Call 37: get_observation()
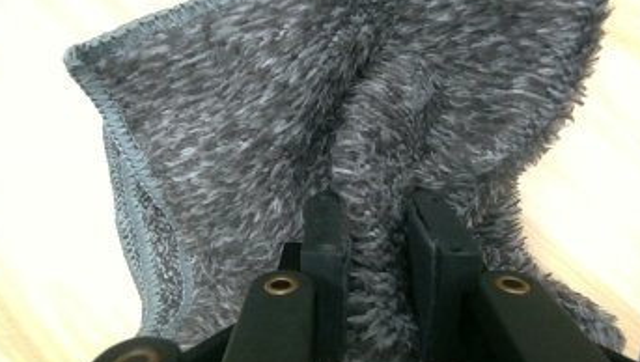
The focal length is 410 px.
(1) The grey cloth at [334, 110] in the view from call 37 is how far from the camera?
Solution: 10.5 cm or so.
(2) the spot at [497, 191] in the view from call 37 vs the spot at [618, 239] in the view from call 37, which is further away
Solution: The more distant is the spot at [618, 239] in the view from call 37.
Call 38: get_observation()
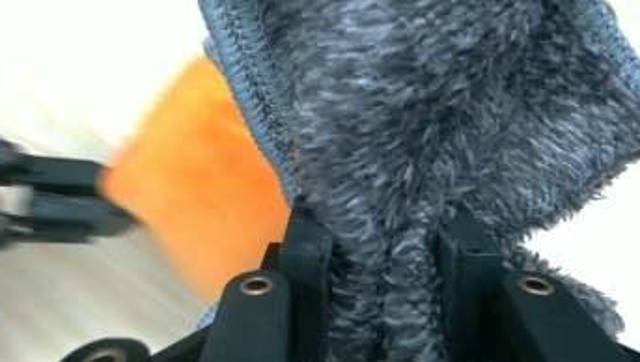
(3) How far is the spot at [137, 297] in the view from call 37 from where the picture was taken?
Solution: About 12.9 cm.
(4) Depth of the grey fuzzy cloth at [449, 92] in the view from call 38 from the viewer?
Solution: I'd say 7.6 cm.
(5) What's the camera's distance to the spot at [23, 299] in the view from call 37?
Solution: Somewhere near 13.6 cm.
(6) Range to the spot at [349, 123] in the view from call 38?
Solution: Maybe 7.5 cm.
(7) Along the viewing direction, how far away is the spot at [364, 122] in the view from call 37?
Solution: Estimated at 9.9 cm.
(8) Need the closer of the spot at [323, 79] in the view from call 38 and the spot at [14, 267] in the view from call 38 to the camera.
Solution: The spot at [323, 79] in the view from call 38 is the nearer one.
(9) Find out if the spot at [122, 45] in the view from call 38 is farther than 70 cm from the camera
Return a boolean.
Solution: false
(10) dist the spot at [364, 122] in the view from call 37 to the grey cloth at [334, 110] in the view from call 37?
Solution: Estimated: 1.0 cm.
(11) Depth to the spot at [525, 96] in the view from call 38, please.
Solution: Around 9.2 cm.
